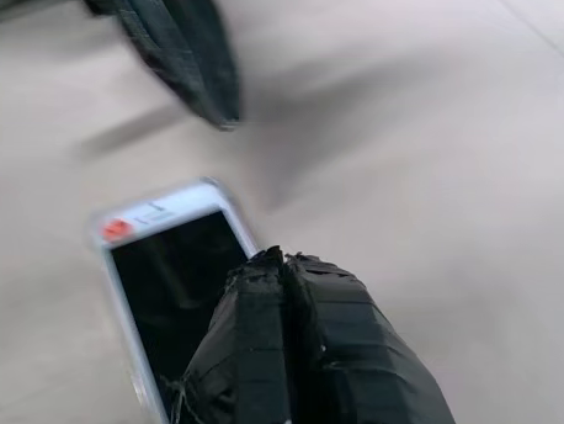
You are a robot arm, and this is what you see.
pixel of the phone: <166, 263>
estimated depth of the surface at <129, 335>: 7.0 inches
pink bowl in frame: No
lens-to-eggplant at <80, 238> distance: No eggplant visible
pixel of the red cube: Red cube not found
